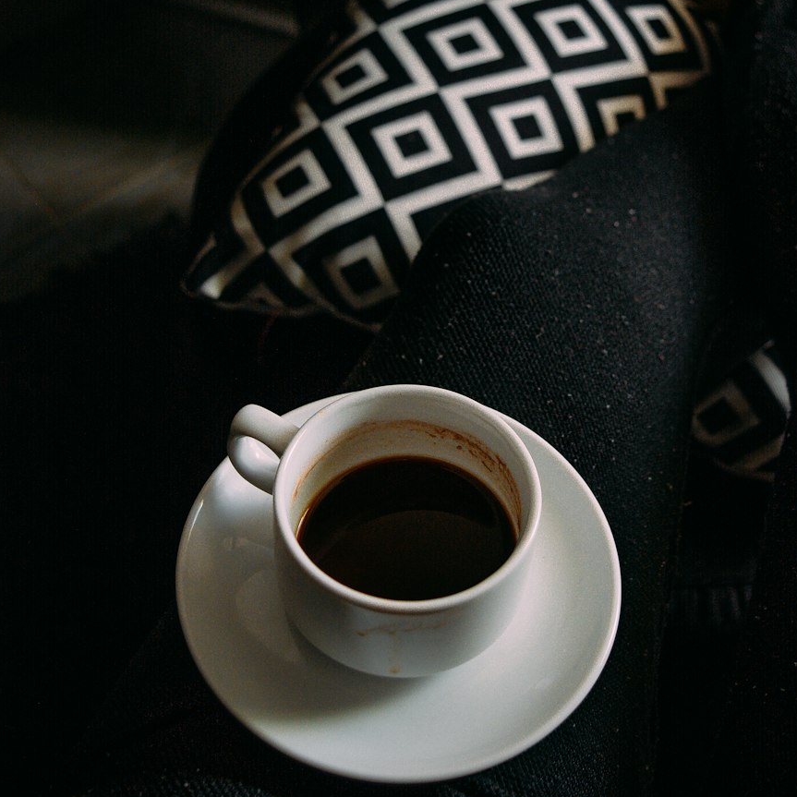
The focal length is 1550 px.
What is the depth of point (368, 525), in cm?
56.7
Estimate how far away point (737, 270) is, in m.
0.808
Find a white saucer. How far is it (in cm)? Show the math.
Pixel: (399, 706)
Edge pixels: (187, 640), (611, 644)
Size in the image = √((611 - 187)² + (644 - 640)²) = 424 px
True size ≈ 14.7 cm
Depth = focal length · true size / size in the image = 1550 · 14.7 / 424 = 53.7 cm
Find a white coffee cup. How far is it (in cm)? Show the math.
Pixel: (387, 440)
Edge pixels: (327, 404), (464, 661)
Size in the image = √((464 - 327)² + (661 - 404)²) = 291 px
True size ≈ 10.3 cm
Depth = focal length · true size / size in the image = 1550 · 10.3 / 291 = 54.9 cm
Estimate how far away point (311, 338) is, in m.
0.812
